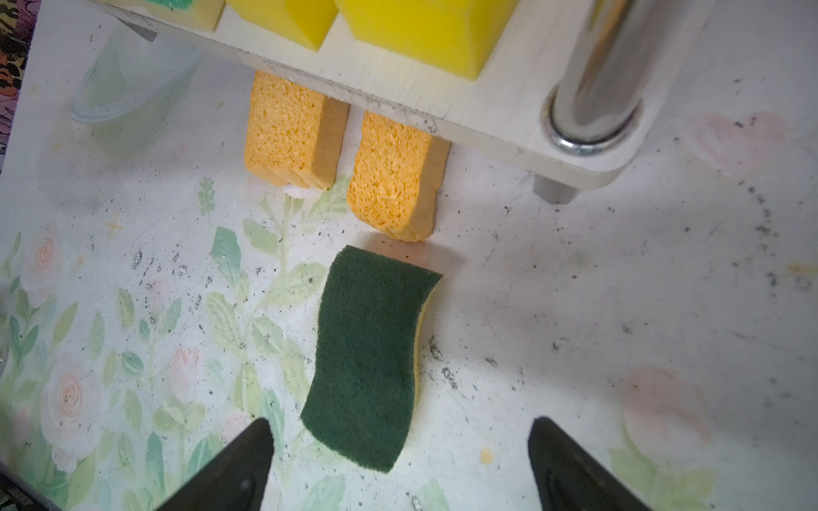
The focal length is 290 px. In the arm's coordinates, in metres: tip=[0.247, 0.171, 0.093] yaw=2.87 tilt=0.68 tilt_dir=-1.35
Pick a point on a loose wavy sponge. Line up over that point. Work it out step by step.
Loose wavy sponge: pixel (370, 354)
Going straight down, the gripper lands at: (450, 375)
Offset right in the image ≈ -0.042 m
Offset up in the image ≈ 0.014 m
Image right, in the arm's axes = (cos(yaw), sin(yaw)) = (cos(2.87), sin(2.87)) = (-0.963, 0.268)
Image up, in the arm's axes = (-sin(yaw), cos(yaw)) = (-0.268, -0.963)
Move = offset right * image right + offset up * image up = -0.042 * (-0.963, 0.268) + 0.014 * (-0.268, -0.963) = (0.037, -0.025) m
Goal = tip + move = (0.247, 0.171) + (0.037, -0.025) = (0.284, 0.146) m
Distance to move = sqrt(0.037^2 + (-0.025)^2) = 0.045 m
Lined up already (within 0.02 m)? 0.045 >= 0.02, so no
